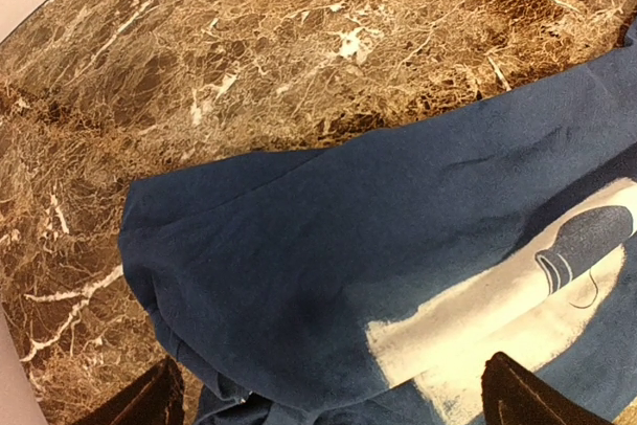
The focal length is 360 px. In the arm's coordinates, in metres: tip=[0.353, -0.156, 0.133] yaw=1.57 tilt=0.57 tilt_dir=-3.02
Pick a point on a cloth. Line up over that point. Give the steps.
Cloth: pixel (338, 288)
Going straight down, the gripper lands at: (344, 328)
Error right in the picture ≈ -0.003 m
Error up in the picture ≈ 0.018 m
Picture right, in the arm's axes = (cos(yaw), sin(yaw)) = (cos(1.57), sin(1.57)) = (0.001, 1.000)
Picture up, in the arm's axes = (-sin(yaw), cos(yaw)) = (-1.000, 0.001)
Move = error right * picture right + error up * picture up = -0.003 * (0.001, 1.000) + 0.018 * (-1.000, 0.001) = (-0.018, -0.003) m
Target = tip + move = (0.353, -0.156) + (-0.018, -0.003) = (0.335, -0.159) m
Length of the move = sqrt((-0.018)^2 + (-0.003)^2) = 0.018 m
Lined up already (within 0.02 m)? 0.018 < 0.02, so yes
